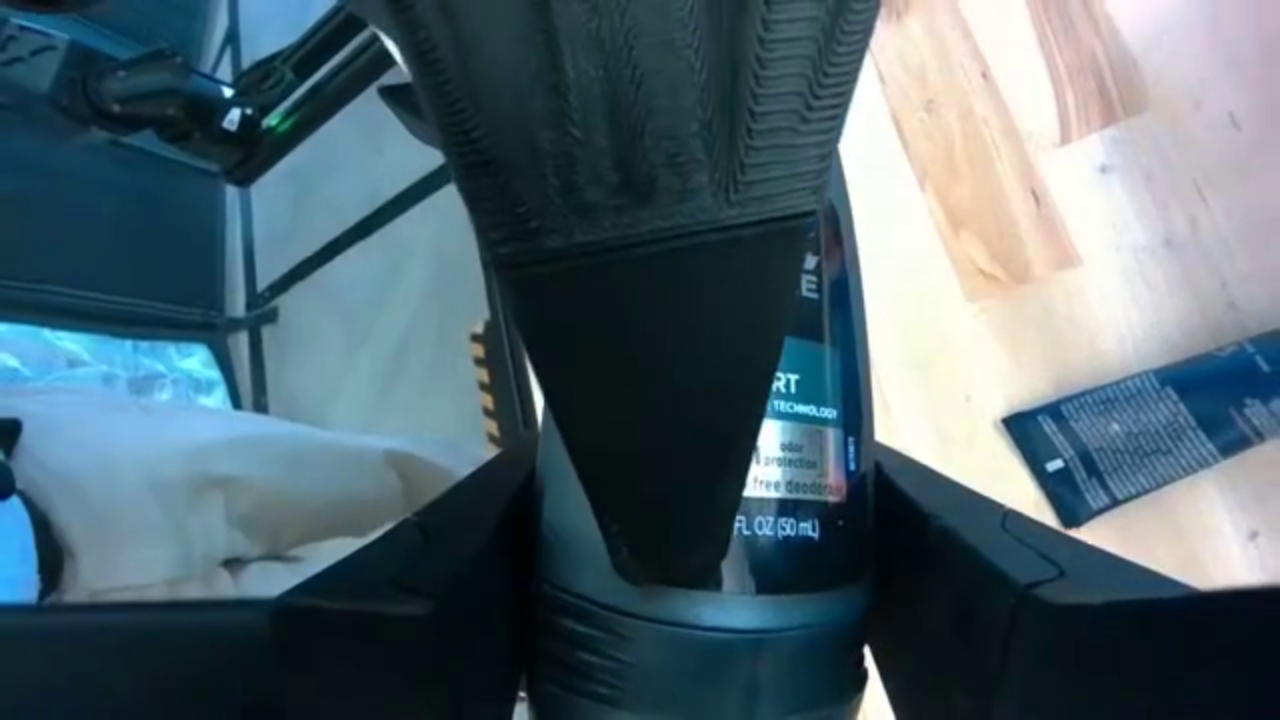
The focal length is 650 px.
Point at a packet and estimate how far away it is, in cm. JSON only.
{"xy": [1171, 431], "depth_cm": 21.7}
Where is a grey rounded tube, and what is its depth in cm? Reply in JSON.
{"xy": [801, 431], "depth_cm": 7.2}
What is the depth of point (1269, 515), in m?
0.214
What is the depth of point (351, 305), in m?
1.749
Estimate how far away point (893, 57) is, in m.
0.299
